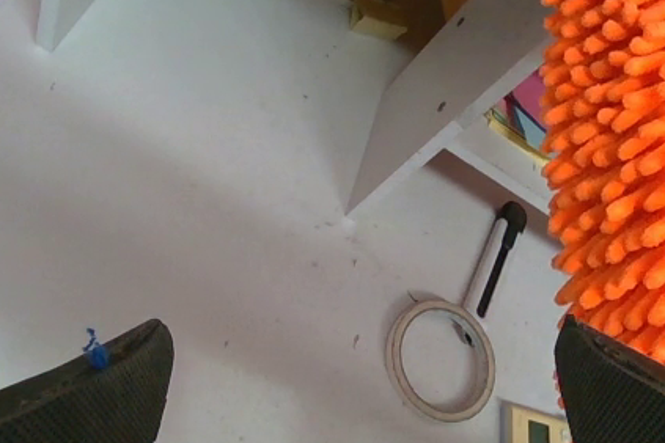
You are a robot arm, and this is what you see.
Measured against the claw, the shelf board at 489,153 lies right.
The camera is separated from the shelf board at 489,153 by 0.416 m.
